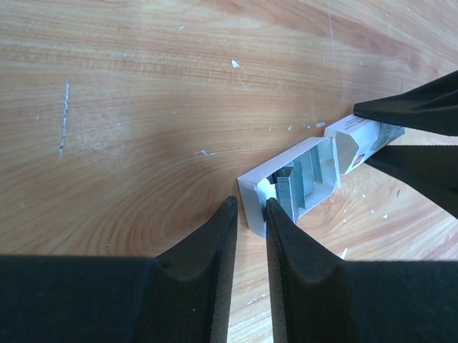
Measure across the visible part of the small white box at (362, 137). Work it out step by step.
True size: about 2.6 cm
Endpoints: (348, 116), (373, 153)
Size in the image = sqrt((373 - 348)^2 + (153 - 116)^2) = 45 px
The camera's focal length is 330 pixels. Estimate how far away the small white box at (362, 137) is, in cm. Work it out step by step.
Distance from the camera = focal length * true size / size in the image = 330 * 2.6 / 45 = 19.1 cm
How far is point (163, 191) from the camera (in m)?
0.128
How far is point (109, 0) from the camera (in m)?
0.104
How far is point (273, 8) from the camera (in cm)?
15.2
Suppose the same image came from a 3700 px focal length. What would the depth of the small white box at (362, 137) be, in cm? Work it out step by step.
Distance from the camera = focal length * true size / size in the image = 3700 * 2.6 / 45 = 213.8 cm
